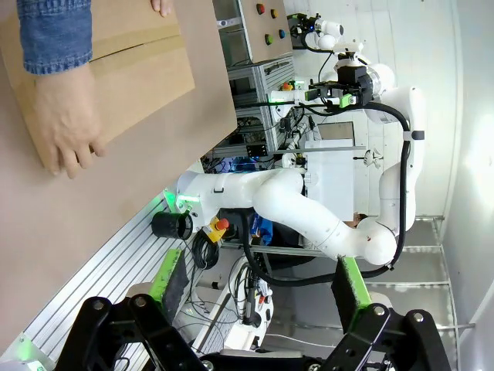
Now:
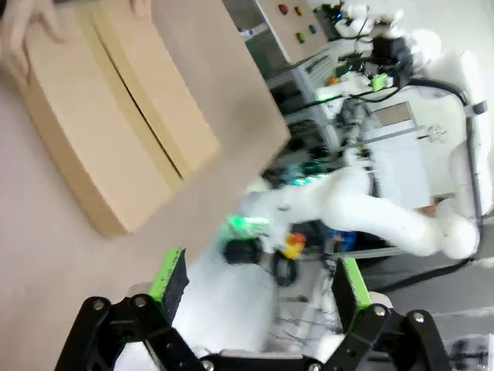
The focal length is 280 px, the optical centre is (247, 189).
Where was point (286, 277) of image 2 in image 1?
[204, 259]
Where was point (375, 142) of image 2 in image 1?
[312, 153]
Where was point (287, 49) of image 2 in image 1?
[253, 47]
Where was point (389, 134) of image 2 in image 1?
[327, 149]
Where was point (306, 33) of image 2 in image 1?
[275, 36]
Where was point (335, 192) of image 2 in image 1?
[269, 185]
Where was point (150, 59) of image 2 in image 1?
[138, 23]
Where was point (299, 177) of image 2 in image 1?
[231, 170]
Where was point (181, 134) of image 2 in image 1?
[147, 99]
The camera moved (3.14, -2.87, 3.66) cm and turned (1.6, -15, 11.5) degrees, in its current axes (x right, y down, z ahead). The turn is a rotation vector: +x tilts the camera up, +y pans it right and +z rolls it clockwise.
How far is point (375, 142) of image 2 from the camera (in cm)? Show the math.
Same point in image 1: (312, 153)
Lens distortion: too large to triangulate
Depth ≈ 175.0 cm
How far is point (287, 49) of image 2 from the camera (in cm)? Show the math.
Same point in image 1: (253, 47)
Lens distortion: too large to triangulate
Depth ≈ 152.0 cm
